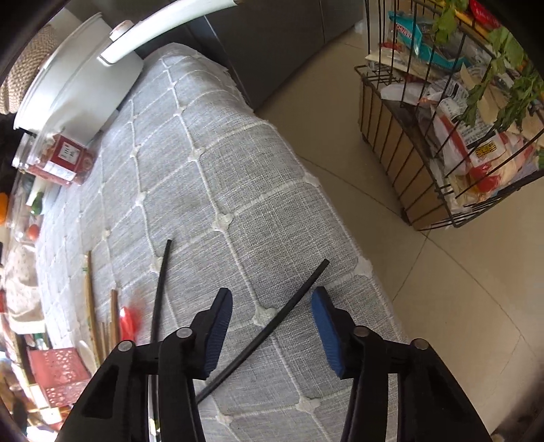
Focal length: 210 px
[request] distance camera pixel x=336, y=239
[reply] 5.0 inches
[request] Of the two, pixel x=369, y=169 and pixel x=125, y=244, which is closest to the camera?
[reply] Pixel x=125, y=244
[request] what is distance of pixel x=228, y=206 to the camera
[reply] 5.7 inches
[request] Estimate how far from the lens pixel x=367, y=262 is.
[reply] 4.8 inches
